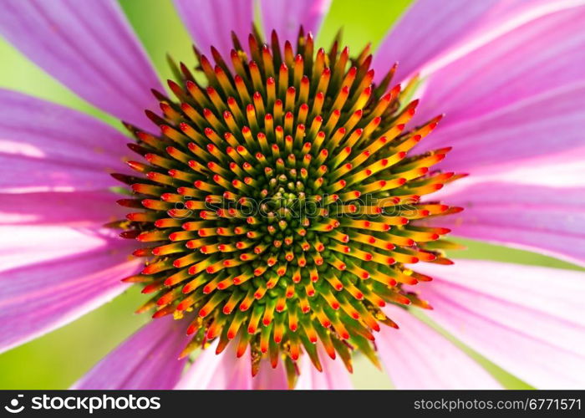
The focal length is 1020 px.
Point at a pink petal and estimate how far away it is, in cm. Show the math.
Pixel: (426, 357)
Edges: (379, 333), (497, 388)
Span in the image = √((497 − 379)² + (388 − 333)²) = 130 px
True span ≈ 1.3 cm
Depth = focal length × true span / span in the image = 1020 × 1.3 / 130 = 10.2 cm
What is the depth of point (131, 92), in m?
0.101
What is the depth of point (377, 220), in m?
0.092
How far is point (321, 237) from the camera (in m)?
0.091
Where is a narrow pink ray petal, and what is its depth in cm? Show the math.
Pixel: (516, 135)
Edges: (424, 148), (583, 118)
Span in the image = √((583 − 424)² + (148 − 118)²) = 162 px
True span ≈ 1.6 cm
Depth = focal length × true span / span in the image = 1020 × 1.6 / 162 = 10.1 cm
